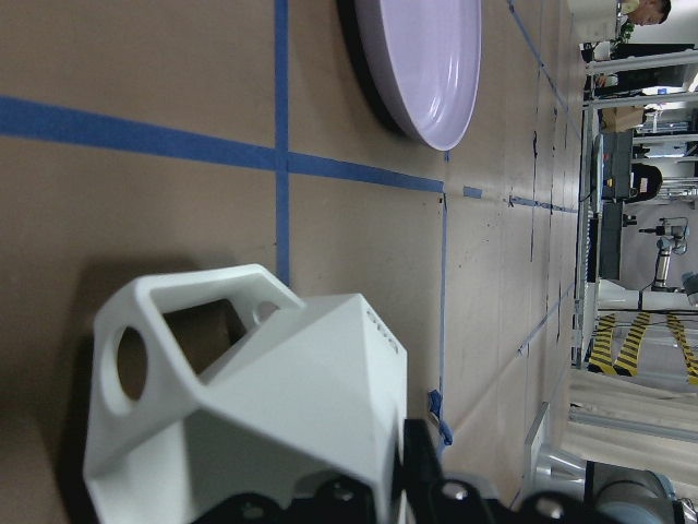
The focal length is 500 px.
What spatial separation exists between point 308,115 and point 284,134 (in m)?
0.022

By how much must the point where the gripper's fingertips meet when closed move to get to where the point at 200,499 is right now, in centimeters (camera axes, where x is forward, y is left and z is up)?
(0.6, 6.2, -2.0)

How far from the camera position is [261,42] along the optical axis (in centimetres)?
21.3

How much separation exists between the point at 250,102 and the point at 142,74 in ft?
0.176

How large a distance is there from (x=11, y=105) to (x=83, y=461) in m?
0.102

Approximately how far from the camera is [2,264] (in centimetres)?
12.8

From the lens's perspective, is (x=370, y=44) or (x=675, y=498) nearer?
(x=370, y=44)

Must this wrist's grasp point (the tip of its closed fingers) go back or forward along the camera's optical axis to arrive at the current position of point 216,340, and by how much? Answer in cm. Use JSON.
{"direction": "forward", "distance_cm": 3.7}

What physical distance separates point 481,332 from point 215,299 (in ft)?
1.449

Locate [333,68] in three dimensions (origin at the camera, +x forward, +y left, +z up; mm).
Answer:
(264, 11, 101)

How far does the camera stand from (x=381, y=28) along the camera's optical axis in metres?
0.258

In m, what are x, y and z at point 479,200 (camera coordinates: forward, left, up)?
(0.547, -0.136, 0.066)

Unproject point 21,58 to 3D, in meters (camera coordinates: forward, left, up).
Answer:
(0.129, 0.086, 0.052)

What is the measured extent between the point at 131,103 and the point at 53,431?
0.100 meters

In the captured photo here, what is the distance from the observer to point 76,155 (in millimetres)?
144

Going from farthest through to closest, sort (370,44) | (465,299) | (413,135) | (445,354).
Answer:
(465,299) > (445,354) > (413,135) > (370,44)

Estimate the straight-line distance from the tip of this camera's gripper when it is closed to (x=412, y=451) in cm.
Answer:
2.6

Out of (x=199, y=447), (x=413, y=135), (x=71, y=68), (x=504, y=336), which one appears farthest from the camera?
(x=504, y=336)

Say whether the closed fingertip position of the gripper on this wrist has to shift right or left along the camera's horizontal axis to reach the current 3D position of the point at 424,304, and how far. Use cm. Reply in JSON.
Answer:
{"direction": "right", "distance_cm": 4.6}

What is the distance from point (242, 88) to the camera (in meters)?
0.204

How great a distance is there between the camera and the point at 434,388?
44.1 cm

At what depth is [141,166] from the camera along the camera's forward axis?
164 mm

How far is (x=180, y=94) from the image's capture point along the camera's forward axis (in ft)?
0.579

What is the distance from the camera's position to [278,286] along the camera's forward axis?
0.202 metres

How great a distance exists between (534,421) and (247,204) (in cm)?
95.9

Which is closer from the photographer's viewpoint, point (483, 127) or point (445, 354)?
point (445, 354)

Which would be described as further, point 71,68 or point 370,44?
point 370,44
